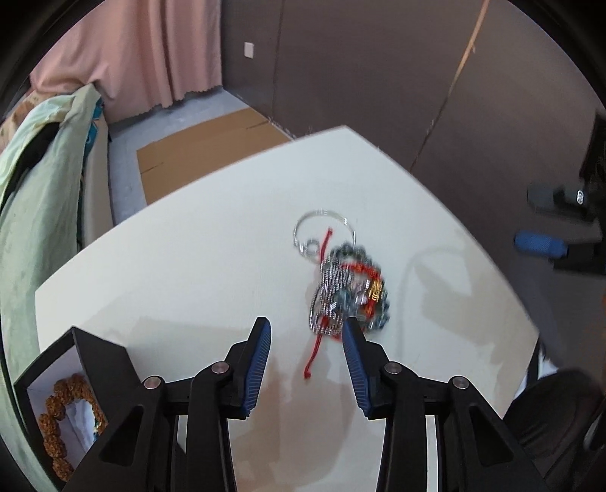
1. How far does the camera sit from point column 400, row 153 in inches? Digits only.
22.8
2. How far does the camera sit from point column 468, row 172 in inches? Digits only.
17.2
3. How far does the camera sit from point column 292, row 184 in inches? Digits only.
8.3
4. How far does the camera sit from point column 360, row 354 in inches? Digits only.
3.4
